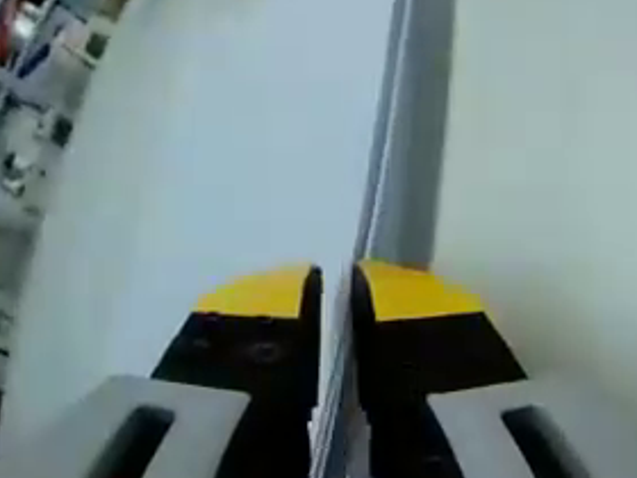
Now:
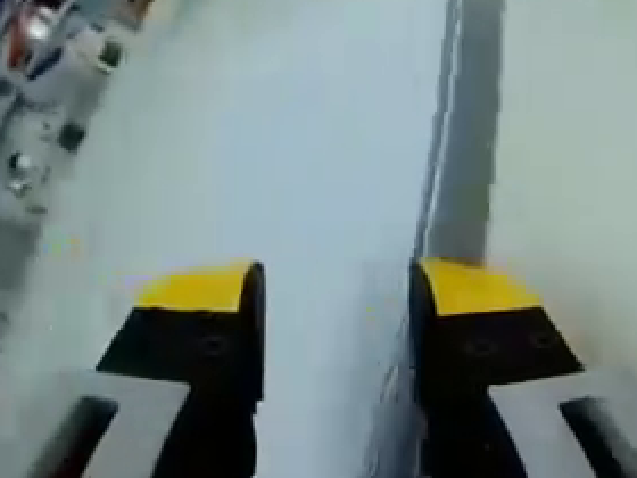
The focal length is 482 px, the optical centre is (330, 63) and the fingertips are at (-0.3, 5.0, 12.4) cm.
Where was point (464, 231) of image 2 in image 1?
[408, 232]
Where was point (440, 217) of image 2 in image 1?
[383, 218]
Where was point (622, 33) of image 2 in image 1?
[592, 8]
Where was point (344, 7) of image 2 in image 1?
out of view
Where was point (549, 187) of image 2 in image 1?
[510, 178]
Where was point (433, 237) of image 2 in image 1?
[376, 239]
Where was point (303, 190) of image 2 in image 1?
[272, 184]
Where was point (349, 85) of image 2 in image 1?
[315, 72]
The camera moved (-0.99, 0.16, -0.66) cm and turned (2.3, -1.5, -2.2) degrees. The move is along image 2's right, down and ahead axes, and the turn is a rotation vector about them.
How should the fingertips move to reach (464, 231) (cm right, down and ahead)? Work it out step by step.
Same point in image 1: (408, 232)
Lens distortion: too large to triangulate
Depth by eye ~ 14.8 cm
Right of the camera ~ 4.4 cm
Down from the camera ~ 5.5 cm
From the fingertips = (right, down, depth) - fingertips = (4.4, 5.5, 14.8) - (-0.3, 5.0, 12.4) = (4.7, 0.5, 2.4) cm
Between the fingers? no
